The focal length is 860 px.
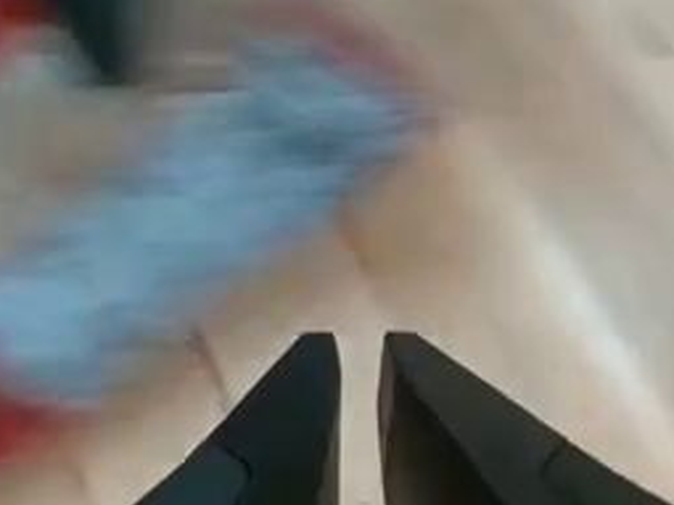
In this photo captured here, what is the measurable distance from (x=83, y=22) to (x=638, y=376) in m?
0.144

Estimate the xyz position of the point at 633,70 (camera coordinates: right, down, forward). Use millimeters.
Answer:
(74, -46, 221)

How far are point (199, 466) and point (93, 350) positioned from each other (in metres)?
0.146

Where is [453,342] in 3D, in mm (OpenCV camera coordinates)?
(28, 22, 211)

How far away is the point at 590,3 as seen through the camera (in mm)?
227

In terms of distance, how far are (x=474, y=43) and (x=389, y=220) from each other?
0.054 m

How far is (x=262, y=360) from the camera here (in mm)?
217

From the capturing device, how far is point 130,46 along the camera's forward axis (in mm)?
163

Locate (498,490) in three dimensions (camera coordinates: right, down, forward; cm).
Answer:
(1.3, 1.9, 6.9)

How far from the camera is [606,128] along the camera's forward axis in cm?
21.8

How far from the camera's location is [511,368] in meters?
0.207

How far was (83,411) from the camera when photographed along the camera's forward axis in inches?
8.49

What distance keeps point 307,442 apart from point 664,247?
157mm

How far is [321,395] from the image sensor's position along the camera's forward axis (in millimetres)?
85

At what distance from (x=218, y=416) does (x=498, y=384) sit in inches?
2.72

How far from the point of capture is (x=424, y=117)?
8.90 inches

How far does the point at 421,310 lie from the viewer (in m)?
0.214
